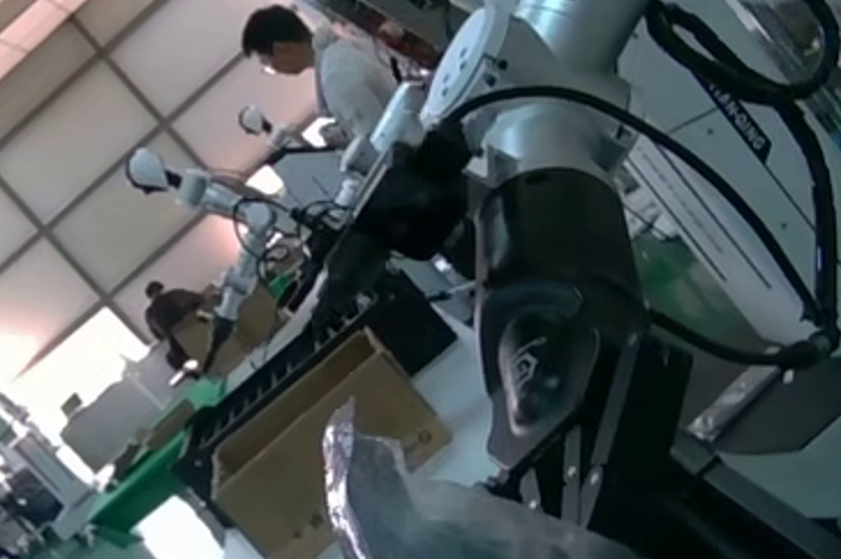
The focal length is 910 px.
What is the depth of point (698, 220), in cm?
165.1
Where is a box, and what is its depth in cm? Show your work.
Pixel: (269, 463)
Edge pixels: (236, 528), (408, 377)
Apparent span = √((408 − 236)² + (528 − 377)²) = 229 px
Physical span ≈ 30.8 cm
Distance from the camera = focal length × physical span / apparent span = 910 × 30.8 / 229 = 122.4 cm
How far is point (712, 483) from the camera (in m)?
0.50
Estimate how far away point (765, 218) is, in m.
1.50
